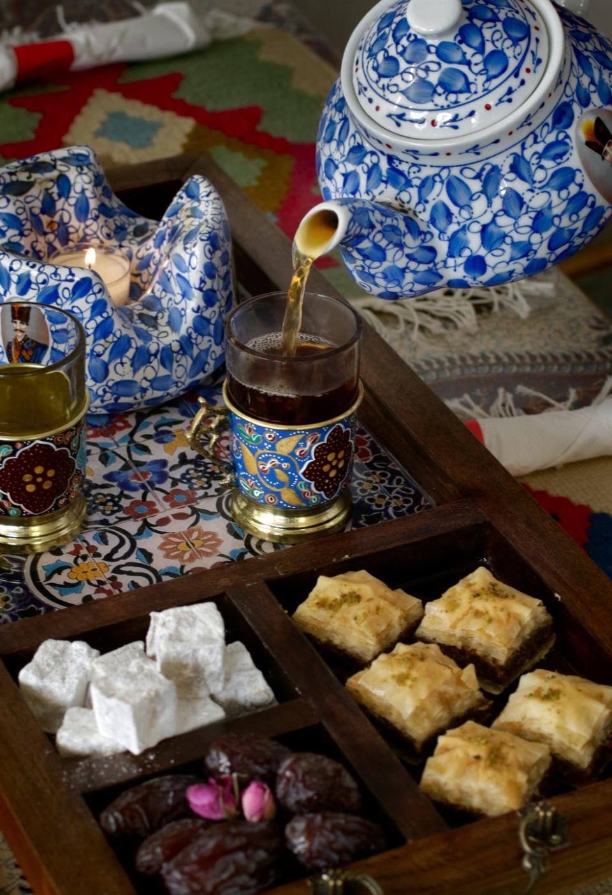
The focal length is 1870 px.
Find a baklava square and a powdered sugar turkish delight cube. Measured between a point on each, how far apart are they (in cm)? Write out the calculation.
Baklava square: pixel (418, 692), depth ≈ 67.4 cm
Powdered sugar turkish delight cube: pixel (57, 679), depth ≈ 67.1 cm
Difference across the image ≈ 13.0 cm
Depth difference = 67.4 - 67.1 = 0.3 cm
Distance = √(difference across the image² + depth difference²) = √(13.0² + 0.3²) = 13.0 cm
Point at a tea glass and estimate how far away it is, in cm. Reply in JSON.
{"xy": [287, 417], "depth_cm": 75.5}
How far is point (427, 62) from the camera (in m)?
0.744
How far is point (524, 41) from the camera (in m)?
0.740
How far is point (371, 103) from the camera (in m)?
0.758
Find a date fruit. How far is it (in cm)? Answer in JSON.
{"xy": [148, 807], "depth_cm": 62.5}
